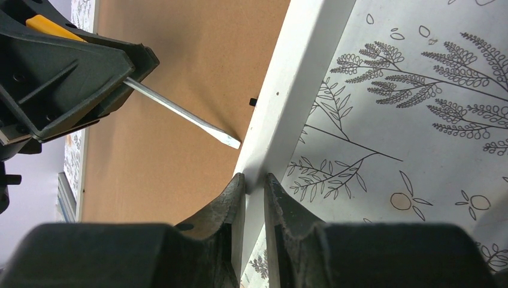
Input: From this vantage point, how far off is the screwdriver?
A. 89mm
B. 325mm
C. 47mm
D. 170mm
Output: D
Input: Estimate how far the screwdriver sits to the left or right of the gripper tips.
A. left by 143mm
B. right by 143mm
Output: A
